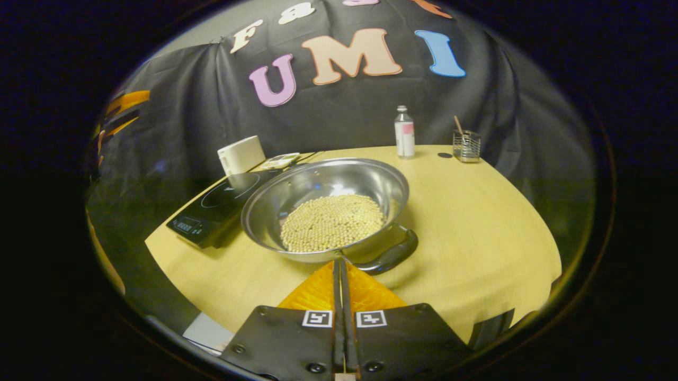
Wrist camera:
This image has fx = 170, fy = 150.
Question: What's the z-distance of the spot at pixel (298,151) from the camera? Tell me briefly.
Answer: 0.803 metres, roughly.

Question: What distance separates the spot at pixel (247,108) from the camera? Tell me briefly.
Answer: That's 0.714 metres.

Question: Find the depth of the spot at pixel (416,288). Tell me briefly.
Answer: I'd say 0.154 metres.

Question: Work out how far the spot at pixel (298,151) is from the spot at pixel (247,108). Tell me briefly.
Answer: It comes to 0.427 metres.

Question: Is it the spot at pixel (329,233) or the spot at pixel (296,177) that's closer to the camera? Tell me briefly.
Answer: The spot at pixel (329,233) is nearer the lens.

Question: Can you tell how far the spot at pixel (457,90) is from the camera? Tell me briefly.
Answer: It's about 0.424 metres away.

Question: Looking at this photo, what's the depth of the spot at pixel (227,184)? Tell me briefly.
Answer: 0.459 metres or so.

